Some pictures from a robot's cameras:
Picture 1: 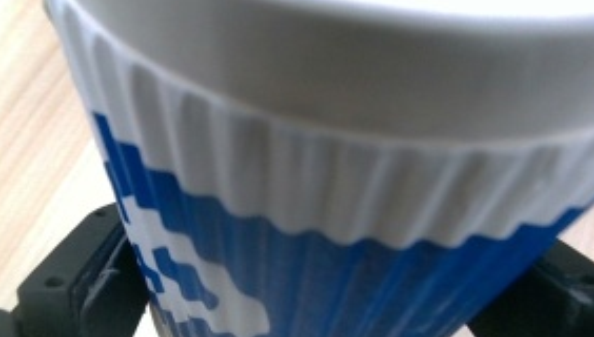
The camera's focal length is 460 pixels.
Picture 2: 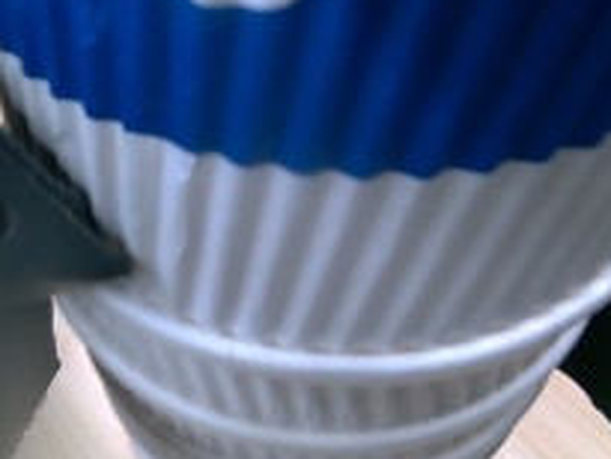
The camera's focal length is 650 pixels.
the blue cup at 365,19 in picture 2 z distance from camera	41 mm
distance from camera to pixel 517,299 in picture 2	63 mm
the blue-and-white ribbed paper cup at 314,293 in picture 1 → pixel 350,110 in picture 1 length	27 mm
